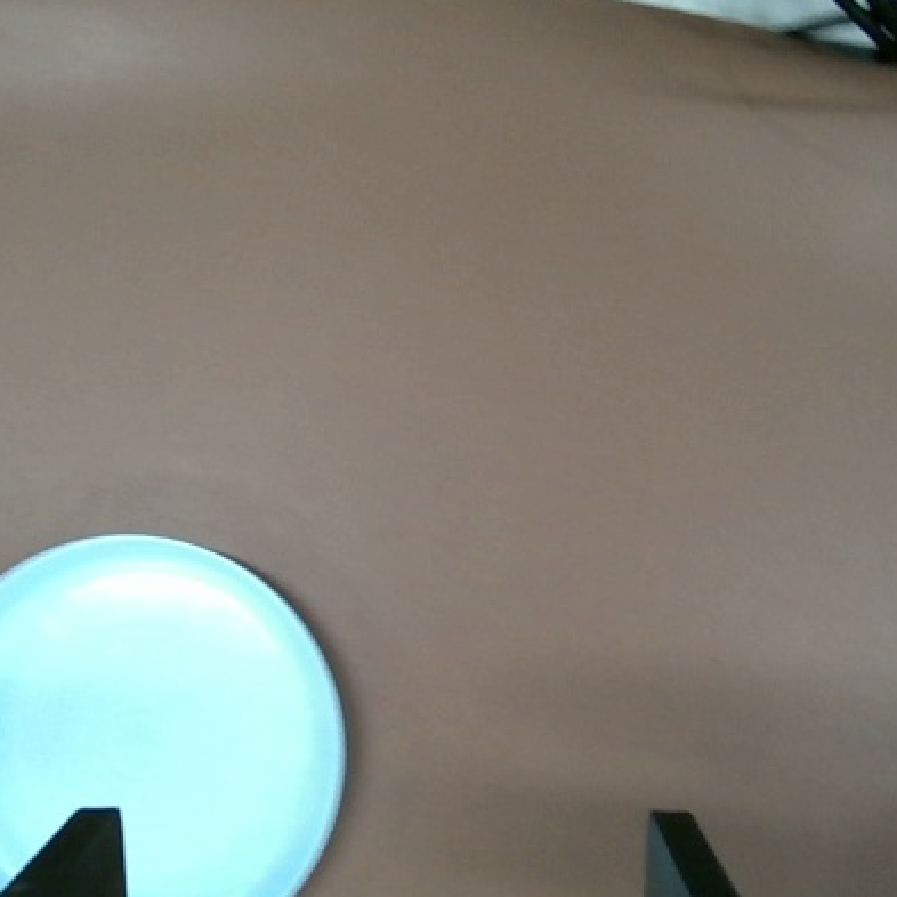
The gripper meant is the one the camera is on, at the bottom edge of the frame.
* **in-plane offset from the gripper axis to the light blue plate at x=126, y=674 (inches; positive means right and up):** (-5, -1)
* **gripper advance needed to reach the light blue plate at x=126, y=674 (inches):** 9
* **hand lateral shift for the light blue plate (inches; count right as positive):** -5
